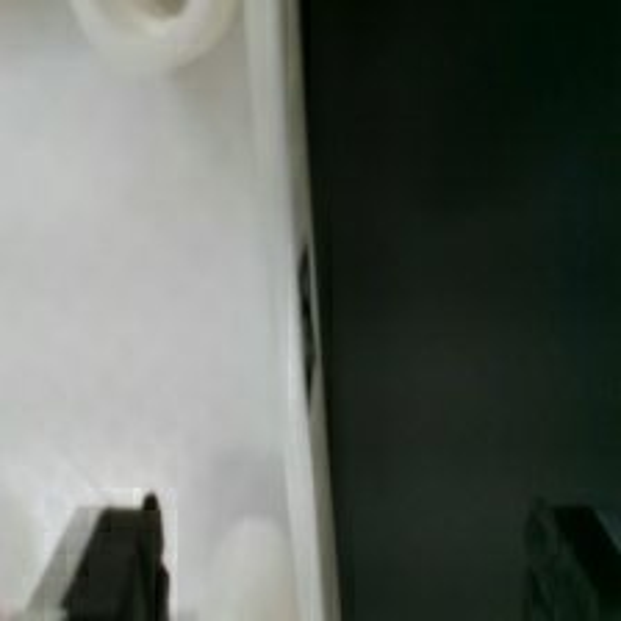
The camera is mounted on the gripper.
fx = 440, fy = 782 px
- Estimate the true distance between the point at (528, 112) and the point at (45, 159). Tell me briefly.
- Around 12.8 cm.
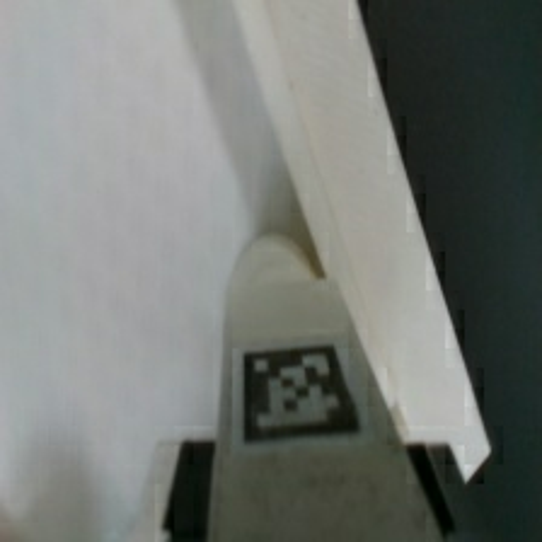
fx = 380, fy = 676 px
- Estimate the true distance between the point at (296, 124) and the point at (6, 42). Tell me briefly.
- Around 9.2 cm.
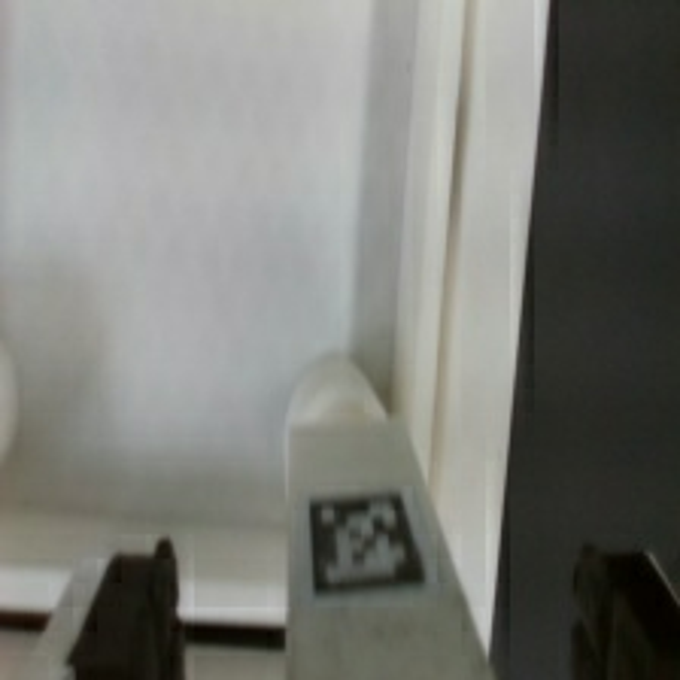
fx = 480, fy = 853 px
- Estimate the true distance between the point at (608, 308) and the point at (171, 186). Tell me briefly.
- Around 15.4 cm.
